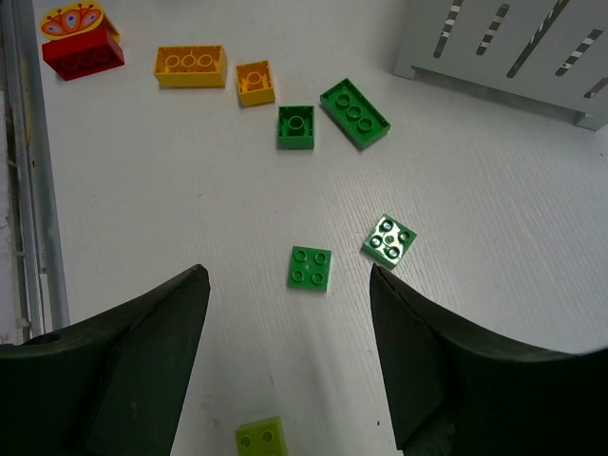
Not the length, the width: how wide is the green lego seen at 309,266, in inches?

Roughly 1.2 in

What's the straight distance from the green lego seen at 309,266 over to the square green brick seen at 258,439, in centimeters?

Roughly 13.3 cm

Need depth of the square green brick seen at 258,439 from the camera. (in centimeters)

Roughly 27.2 cm

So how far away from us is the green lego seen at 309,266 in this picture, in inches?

Roughly 11.7 in

